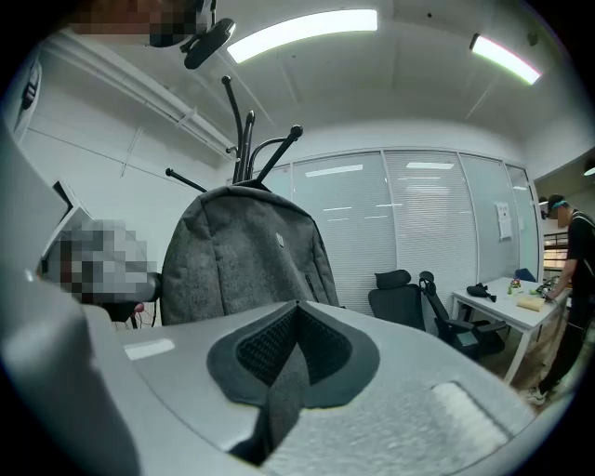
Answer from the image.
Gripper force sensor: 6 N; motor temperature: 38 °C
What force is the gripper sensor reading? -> 6 N
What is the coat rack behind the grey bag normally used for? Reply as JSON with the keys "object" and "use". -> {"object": "coat rack", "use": "hanging coats, hats and bags"}
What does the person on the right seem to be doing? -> Handling items on a white table
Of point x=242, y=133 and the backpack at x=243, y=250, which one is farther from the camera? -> point x=242, y=133
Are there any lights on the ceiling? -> Yes, there are bright lights on the ceiling.
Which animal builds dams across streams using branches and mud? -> The beaver
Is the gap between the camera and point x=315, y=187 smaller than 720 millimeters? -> no
